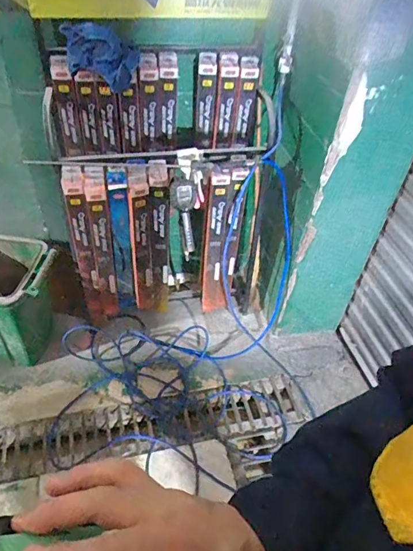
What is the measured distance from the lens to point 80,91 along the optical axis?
1.387 metres

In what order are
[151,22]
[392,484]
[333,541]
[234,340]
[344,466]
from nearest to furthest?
1. [392,484]
2. [333,541]
3. [344,466]
4. [151,22]
5. [234,340]

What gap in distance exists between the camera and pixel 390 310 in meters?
1.814

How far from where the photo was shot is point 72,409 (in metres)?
1.636

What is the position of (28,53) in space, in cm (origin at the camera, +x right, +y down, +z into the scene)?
(-55.9, -69.9, 135.6)

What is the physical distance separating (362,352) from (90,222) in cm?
134.3

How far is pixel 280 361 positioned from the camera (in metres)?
1.893

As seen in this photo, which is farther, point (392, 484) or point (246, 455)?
point (246, 455)

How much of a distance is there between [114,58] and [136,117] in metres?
0.202

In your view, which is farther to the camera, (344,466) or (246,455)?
(246,455)

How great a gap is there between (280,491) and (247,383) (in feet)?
4.977

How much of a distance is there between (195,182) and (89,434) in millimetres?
1011

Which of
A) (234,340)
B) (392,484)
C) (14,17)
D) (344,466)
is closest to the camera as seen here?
(392,484)

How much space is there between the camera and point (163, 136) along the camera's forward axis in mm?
1572

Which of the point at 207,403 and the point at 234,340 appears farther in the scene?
the point at 234,340

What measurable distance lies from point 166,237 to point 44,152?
55.2 centimetres

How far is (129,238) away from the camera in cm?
151.7

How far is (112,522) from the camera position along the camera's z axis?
277 millimetres

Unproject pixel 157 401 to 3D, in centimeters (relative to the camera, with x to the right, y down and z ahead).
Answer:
(-19.3, 49.9, 169.2)

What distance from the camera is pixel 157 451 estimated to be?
4.930ft

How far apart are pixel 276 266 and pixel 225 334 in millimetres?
392

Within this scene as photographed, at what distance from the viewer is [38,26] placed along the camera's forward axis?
1.307 m

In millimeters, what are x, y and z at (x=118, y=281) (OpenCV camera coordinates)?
(-334, 22, 1622)
